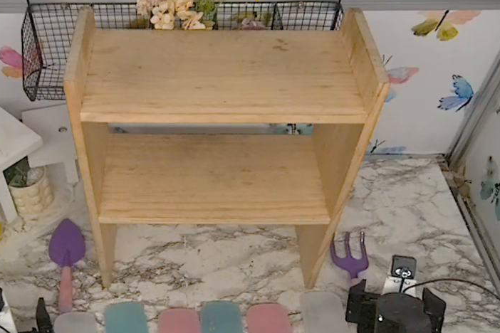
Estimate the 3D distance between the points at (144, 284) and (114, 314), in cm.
8.2
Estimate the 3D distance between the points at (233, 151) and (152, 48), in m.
0.254
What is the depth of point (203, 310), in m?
0.979
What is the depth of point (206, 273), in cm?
104.9
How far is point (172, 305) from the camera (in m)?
0.998
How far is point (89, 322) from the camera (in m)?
0.962
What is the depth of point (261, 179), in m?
0.912
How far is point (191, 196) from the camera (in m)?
0.892
